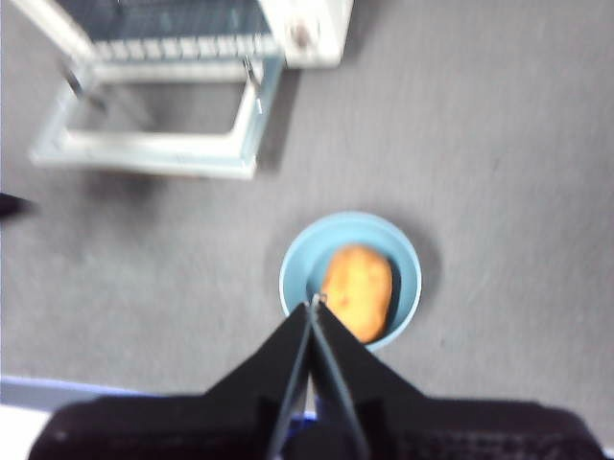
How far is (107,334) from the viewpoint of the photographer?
1.487 feet

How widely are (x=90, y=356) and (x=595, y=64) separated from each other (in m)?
0.60

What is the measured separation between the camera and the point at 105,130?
563 mm

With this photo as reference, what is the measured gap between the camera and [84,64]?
0.58 meters

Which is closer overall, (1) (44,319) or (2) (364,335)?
(2) (364,335)

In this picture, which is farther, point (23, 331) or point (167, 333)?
point (23, 331)

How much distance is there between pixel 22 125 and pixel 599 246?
0.71 m

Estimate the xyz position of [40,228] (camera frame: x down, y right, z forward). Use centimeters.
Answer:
(0.0, -33.1, 52.4)

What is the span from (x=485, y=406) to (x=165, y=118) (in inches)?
22.01

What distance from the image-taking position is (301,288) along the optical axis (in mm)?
400

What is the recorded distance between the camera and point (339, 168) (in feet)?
1.53

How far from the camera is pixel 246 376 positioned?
0.282 feet

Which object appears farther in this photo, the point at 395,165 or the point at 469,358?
the point at 395,165

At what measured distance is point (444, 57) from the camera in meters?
0.49

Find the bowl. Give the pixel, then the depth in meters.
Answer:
(297, 273), 0.396 meters

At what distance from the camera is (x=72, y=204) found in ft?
1.73

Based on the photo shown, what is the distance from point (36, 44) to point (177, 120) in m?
0.32

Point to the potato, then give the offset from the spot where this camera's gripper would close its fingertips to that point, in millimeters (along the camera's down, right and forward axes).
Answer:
(357, 291), offset (26, 35, 221)

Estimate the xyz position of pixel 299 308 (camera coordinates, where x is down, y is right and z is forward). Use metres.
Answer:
(0.023, -0.004, 0.123)
